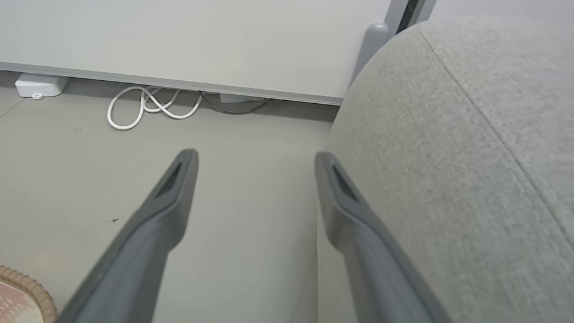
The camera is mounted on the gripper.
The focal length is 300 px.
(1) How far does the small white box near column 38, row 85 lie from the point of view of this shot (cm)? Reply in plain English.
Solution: Along the camera's viewing axis, the small white box near column 38, row 85 is 60.6 cm out.
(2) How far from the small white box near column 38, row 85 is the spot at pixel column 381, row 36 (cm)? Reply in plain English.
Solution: Measured point to point, the spot at pixel column 381, row 36 and the small white box near column 38, row 85 are 74.0 cm apart.
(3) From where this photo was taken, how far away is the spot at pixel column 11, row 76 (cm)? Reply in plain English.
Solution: The image puts the spot at pixel column 11, row 76 at a depth of 66.3 cm.
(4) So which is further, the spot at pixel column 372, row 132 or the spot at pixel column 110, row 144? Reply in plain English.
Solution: Looking at the spot at pixel column 372, row 132 and the spot at pixel column 110, row 144, the one further back is the spot at pixel column 110, row 144.
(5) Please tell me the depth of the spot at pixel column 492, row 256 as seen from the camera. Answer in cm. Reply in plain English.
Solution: Measured from the camera, the spot at pixel column 492, row 256 is 12.0 cm away.
